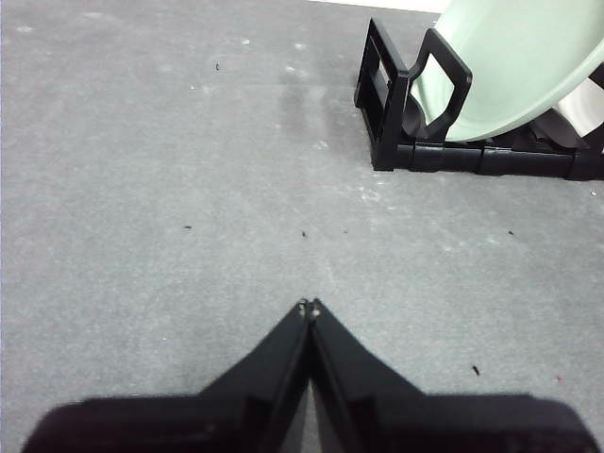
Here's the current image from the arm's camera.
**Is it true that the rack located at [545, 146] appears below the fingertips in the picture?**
nope

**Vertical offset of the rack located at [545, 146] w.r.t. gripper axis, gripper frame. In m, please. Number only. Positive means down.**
-0.006

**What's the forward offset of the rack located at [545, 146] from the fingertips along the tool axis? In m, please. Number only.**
0.263

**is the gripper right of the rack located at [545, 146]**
nope

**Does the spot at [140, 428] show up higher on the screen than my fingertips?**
nope

